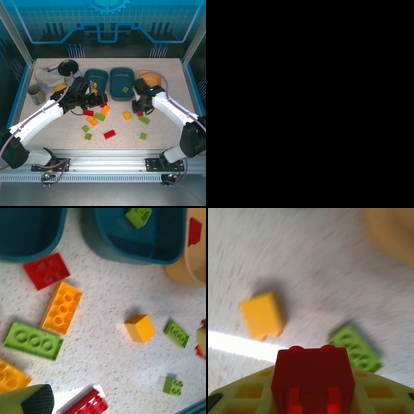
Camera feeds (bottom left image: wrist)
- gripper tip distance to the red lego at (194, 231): 379 mm.
